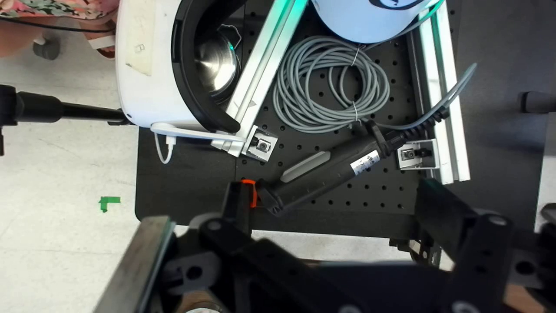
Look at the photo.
closer one (pixel column 87, row 239, the black perforated plate at column 365, row 196)	The black perforated plate at column 365, row 196.
pixel of the steel vessel	column 215, row 65
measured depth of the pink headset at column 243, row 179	Pink headset not visible.
white headset in frame	Y.
